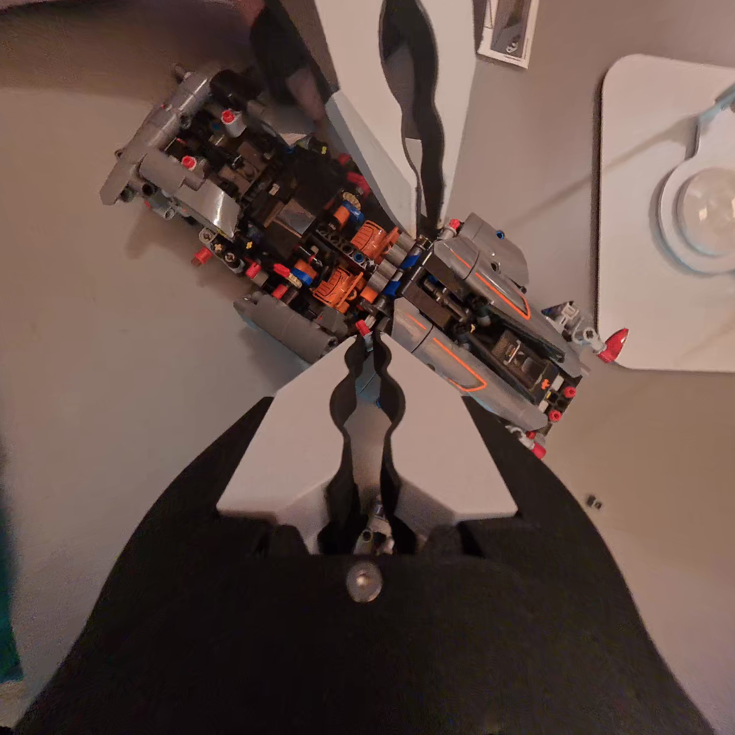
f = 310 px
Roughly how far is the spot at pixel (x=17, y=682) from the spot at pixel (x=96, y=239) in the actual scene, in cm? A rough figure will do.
They're about 27cm apart.
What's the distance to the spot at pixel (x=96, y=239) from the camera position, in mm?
The camera is 185mm from the spot at pixel (x=96, y=239).
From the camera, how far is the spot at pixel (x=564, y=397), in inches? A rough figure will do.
The spot at pixel (x=564, y=397) sits about 7in away.
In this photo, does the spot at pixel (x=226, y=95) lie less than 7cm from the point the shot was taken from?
No
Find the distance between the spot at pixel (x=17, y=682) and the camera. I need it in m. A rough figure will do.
About 0.18m.
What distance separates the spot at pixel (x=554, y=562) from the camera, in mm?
That's 56mm.
